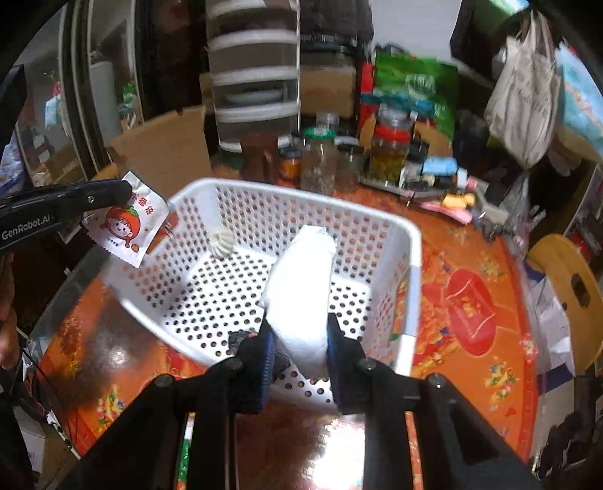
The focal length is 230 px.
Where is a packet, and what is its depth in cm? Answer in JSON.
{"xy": [126, 224], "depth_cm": 15.1}
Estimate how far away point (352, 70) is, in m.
0.655
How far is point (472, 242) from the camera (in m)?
0.404
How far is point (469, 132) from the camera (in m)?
0.704
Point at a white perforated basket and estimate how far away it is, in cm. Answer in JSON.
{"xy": [411, 241], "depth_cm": 21.5}
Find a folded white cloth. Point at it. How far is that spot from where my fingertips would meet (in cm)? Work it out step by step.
Where the fingertips would meet: pixel (300, 322), depth ~ 12.9 cm
Folded white cloth: pixel (302, 287), depth ~ 12.6 cm
Ahead = object depth - fingertip depth = 12.6 - 12.9 = -0.3 cm
Right of the fingertips ~ 0.1 cm
Down from the fingertips ~ -2.1 cm
Straight-line distance = sqrt(ahead**2 + right**2 + down**2) = sqrt((-0.3)**2 + 0.1**2 + (-2.1)**2) = 2.1 cm
